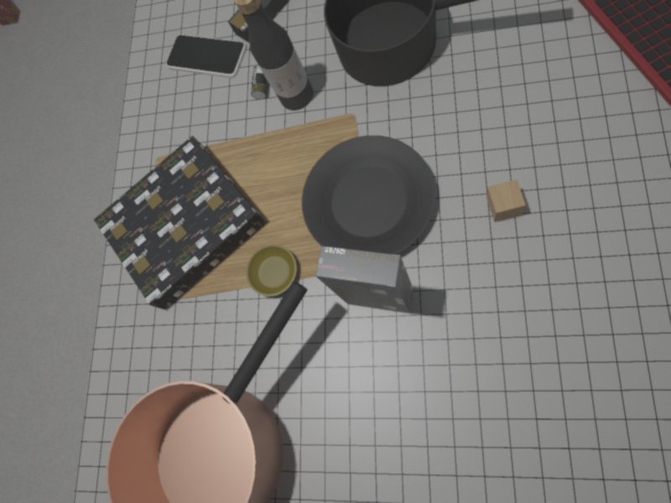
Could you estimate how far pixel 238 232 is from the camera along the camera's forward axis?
0.787 meters

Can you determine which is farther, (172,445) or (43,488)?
(43,488)

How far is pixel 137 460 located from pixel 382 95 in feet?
2.154

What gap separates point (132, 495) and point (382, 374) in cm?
36.6

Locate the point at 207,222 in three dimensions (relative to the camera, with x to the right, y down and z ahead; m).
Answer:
(-0.197, -0.044, 0.794)

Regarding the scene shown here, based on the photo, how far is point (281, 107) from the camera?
0.877 meters

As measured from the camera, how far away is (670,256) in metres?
0.681

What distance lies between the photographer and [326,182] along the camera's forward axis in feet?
2.648

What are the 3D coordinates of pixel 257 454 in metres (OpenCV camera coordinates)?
(-0.095, 0.246, 0.624)

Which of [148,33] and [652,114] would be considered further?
[148,33]

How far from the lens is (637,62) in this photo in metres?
0.751

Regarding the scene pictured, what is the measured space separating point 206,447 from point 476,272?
462mm

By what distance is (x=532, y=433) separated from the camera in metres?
0.660

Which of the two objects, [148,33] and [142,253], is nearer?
[142,253]

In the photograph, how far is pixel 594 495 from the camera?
627 mm

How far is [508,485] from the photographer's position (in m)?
0.650

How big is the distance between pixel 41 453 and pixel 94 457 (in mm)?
987
